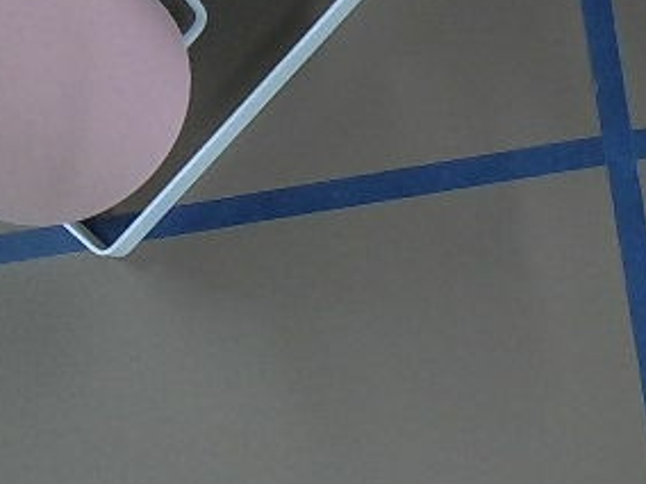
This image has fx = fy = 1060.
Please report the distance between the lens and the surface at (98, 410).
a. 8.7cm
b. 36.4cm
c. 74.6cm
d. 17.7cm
b
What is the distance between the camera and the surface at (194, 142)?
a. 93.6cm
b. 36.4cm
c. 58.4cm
b
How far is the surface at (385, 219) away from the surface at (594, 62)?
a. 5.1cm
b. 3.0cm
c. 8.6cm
c
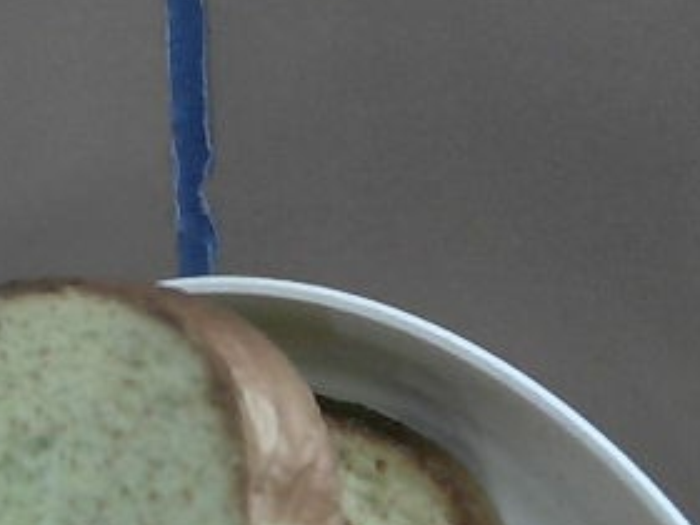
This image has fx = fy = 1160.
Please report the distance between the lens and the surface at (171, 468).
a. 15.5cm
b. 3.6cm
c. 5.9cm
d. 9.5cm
a
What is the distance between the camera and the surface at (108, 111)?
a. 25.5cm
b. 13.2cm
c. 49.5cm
a
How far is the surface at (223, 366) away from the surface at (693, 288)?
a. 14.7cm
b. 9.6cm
b
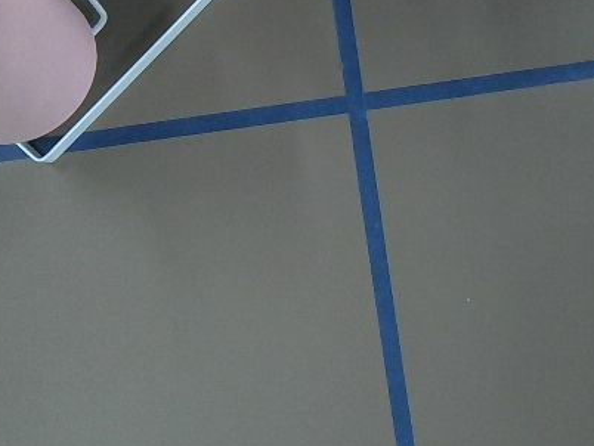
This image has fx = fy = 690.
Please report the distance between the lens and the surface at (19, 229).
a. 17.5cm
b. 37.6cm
b
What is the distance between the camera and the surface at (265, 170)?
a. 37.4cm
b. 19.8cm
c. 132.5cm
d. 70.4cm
a
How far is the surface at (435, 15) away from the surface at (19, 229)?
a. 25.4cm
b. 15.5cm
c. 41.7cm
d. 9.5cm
a
